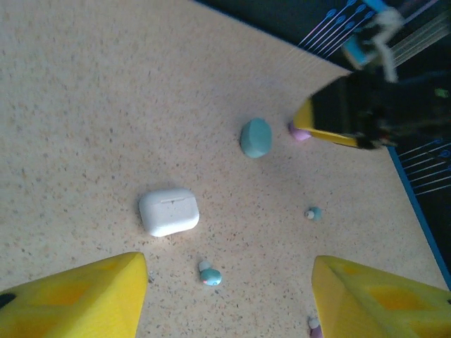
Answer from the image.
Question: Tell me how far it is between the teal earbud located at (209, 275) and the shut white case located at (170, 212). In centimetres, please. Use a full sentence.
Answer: Going straight from the teal earbud located at (209, 275) to the shut white case located at (170, 212) covers 7.5 centimetres.

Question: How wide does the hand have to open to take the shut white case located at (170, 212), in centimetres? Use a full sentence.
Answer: The shut white case located at (170, 212) is approximately 5.7 centimetres in width.

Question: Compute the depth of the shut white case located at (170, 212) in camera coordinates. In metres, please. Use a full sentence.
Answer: The depth of the shut white case located at (170, 212) is 0.265 metres.

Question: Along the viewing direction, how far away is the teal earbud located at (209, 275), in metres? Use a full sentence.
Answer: The teal earbud located at (209, 275) is at a depth of 0.272 metres.

